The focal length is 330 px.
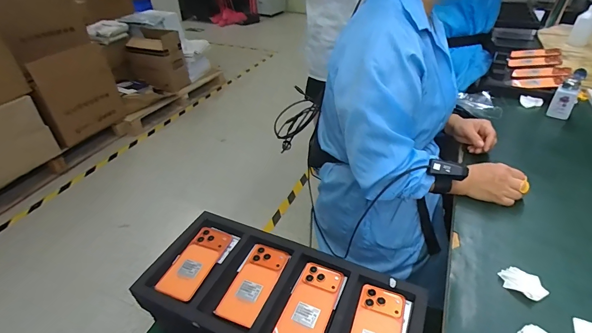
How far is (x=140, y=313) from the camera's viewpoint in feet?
3.96

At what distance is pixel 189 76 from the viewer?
8.306 feet

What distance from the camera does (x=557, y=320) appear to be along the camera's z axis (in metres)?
0.47

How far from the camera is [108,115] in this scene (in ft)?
6.61

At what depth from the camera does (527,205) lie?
26.42 inches

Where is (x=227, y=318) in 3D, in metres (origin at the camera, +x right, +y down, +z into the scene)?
(-0.114, 0.252, 0.545)

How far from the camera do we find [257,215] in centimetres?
183.7

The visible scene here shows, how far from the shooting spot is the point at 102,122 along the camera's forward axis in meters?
1.98

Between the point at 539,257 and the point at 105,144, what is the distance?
7.296 feet

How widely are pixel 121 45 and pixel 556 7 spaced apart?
249.1cm

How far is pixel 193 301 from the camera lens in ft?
1.87

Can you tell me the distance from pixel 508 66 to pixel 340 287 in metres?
1.07

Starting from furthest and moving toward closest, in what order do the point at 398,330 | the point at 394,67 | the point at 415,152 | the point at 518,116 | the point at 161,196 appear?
1. the point at 161,196
2. the point at 518,116
3. the point at 415,152
4. the point at 394,67
5. the point at 398,330

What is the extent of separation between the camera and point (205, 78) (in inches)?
104.73

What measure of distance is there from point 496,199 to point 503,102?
499 millimetres

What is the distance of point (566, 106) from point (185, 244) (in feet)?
3.39

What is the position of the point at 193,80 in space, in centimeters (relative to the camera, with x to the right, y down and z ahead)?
(-80.6, -67.9, 258.2)

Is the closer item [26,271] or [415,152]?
[415,152]

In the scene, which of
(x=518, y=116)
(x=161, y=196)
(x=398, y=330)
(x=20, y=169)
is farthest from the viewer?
(x=161, y=196)

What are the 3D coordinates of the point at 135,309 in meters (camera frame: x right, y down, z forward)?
(-0.592, 0.526, 1.210)

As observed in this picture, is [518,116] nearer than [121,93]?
Yes

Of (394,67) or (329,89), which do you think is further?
(329,89)

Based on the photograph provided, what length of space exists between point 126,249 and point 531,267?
168.5 centimetres
